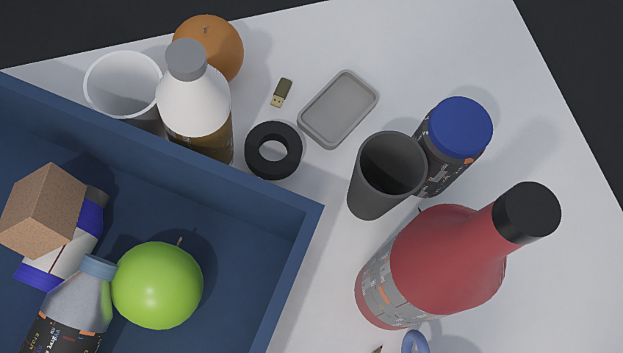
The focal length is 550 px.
1. In terms of depth, which comes first from the camera: the cup at (125, 90) or the bottle at (195, 102)?
The bottle
2. In terms of depth, which comes first from the camera: the spot at (120, 282) or the spot at (140, 173)?
The spot at (120, 282)
3. In terms of depth, which comes first from the camera: the plug at (281, 92) or the spot at (25, 300)?
The spot at (25, 300)
4. Camera distance of the spot at (191, 201)?
Around 570 mm
5. Please report the distance between the lens and the spot at (114, 257).
Around 542 mm
6. From the camera, how far is the spot at (160, 173)?
Around 521 mm
